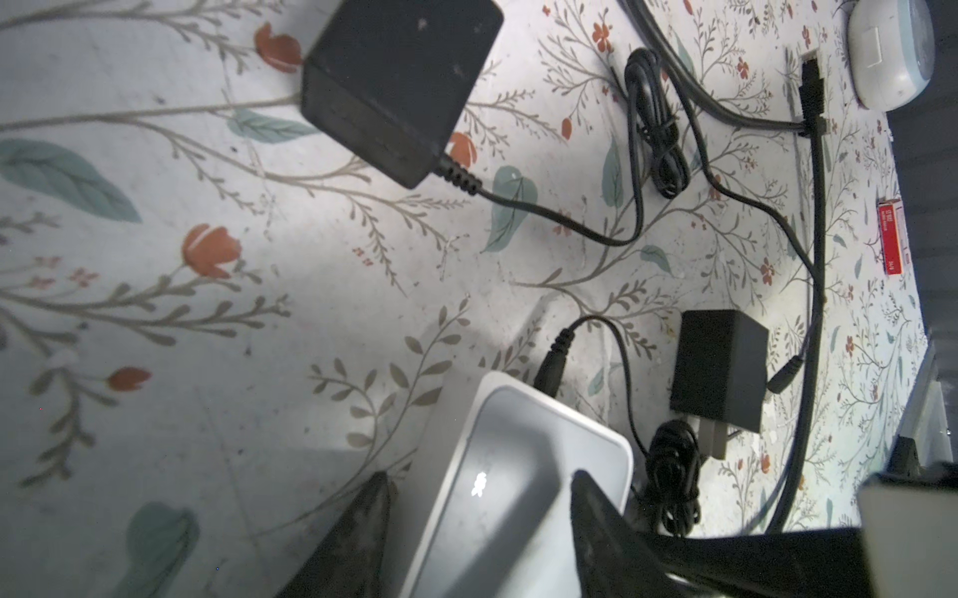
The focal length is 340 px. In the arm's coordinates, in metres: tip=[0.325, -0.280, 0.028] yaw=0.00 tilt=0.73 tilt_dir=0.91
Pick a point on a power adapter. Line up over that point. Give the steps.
Power adapter: pixel (394, 63)
Going straight down, the gripper lands at: (476, 493)
Error right in the picture: about -0.028 m
Error up in the picture: about 0.101 m
Picture right, in the arm's axes = (cos(yaw), sin(yaw)) = (cos(0.00), sin(0.00)) = (1.000, 0.000)
Picture up, in the arm's axes = (-sin(yaw), cos(yaw)) = (0.000, 1.000)
Move = error right * picture right + error up * picture up = -0.028 * (1.000, 0.000) + 0.101 * (0.000, 1.000) = (-0.028, 0.101) m
Target = tip + move = (0.325, -0.280) + (-0.028, 0.101) = (0.297, -0.179) m
Distance to move = sqrt((-0.028)^2 + 0.101^2) = 0.105 m
Lined up before the move (within 0.02 m)? 0.105 >= 0.02, so no
